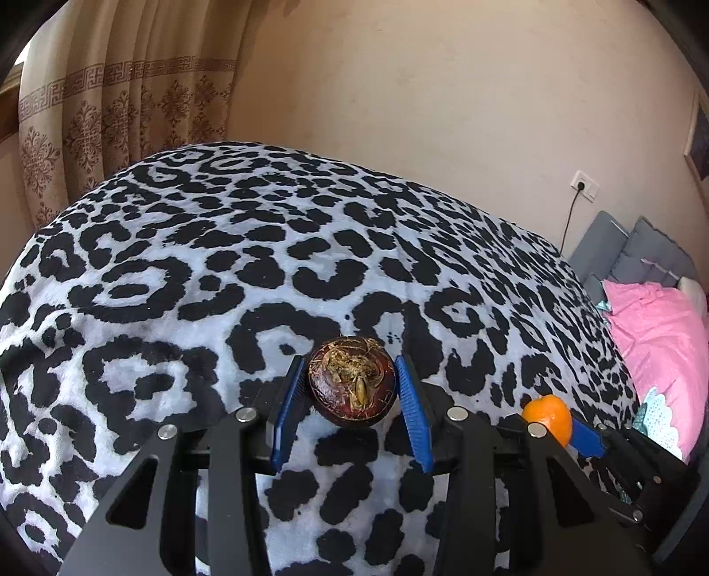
Looking at this photo, is point (282,506) or point (490,364) farther from where the picture was taken?
=> Farther: point (490,364)
Which of point (132,325) or point (506,455) is the shorter distance from the camera?
=> point (506,455)
In this picture, how far from the camera is point (254,164)? Answer in mm.
=> It's about 303 mm away.
I'd like the distance from the camera to point (324,499). Answer in mm.
=> About 105 mm.
Would point (529,295) be more than 600 mm from the camera in this shot?
=> no
Measure how far point (254,164) and point (490,364) are from each other. Answer in mm.
=> The distance is about 338 mm.
